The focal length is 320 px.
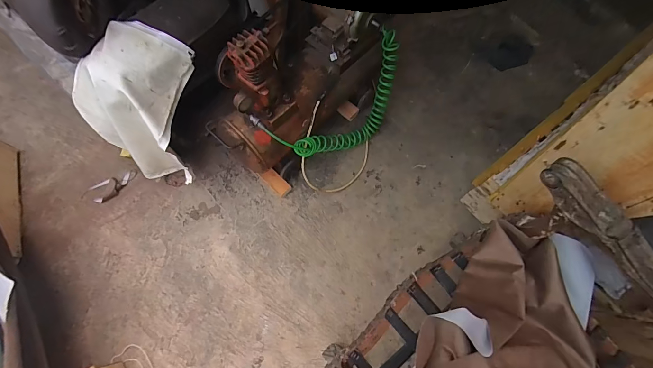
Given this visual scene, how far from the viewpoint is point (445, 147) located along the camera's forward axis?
1.27 meters

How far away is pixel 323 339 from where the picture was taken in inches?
41.42

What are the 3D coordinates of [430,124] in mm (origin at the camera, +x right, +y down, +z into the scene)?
(425, -244, 1298)

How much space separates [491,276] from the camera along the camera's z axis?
0.73 meters

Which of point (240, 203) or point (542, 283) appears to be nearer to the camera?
point (542, 283)

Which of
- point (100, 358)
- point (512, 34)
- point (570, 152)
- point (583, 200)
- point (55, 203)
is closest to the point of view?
point (583, 200)

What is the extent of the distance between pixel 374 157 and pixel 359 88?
0.27 meters

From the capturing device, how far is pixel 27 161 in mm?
1253

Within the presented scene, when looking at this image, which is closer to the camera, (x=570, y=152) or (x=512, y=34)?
(x=570, y=152)

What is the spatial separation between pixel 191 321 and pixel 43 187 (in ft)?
2.57

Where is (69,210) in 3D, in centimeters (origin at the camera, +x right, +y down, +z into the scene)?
(-95.4, 9.8, 118.4)

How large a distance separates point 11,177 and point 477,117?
1.80 m

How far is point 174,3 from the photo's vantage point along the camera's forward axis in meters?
0.85

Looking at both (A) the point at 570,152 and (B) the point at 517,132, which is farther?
(B) the point at 517,132

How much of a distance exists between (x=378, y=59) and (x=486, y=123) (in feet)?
1.69

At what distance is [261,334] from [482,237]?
759 mm

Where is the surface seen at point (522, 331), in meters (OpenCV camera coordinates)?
(0.435, 0.326, 0.706)

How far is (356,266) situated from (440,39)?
104.1 cm

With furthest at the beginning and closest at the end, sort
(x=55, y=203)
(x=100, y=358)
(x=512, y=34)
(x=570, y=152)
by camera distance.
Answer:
(x=512, y=34) > (x=55, y=203) > (x=100, y=358) > (x=570, y=152)

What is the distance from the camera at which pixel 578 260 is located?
72.0 centimetres

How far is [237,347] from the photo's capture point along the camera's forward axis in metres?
1.05

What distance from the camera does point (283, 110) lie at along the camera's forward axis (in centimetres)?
98.2

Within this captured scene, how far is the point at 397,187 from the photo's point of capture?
4.043ft
